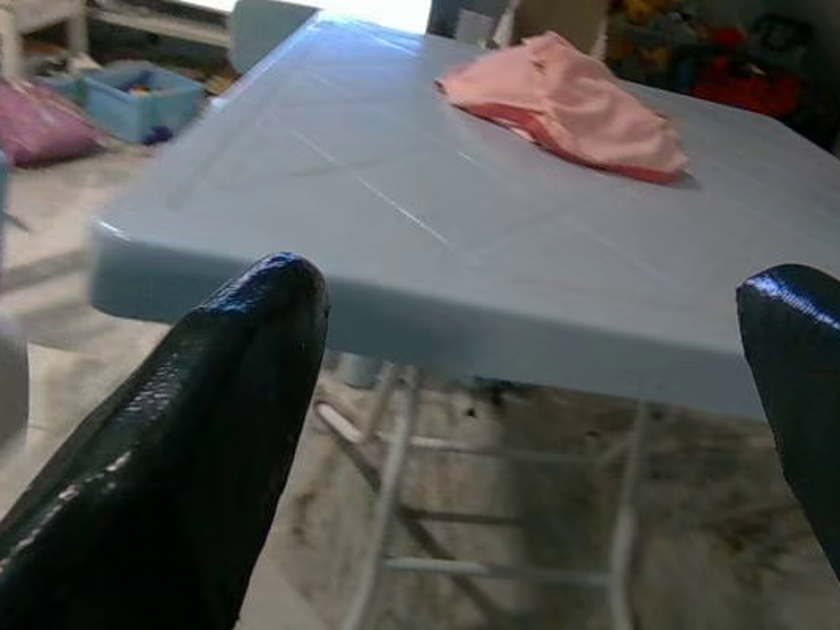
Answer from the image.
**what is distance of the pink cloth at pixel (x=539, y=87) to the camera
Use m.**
Roughly 0.541 m from the viewpoint.

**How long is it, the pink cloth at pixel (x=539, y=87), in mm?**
I'd guess 208 mm.

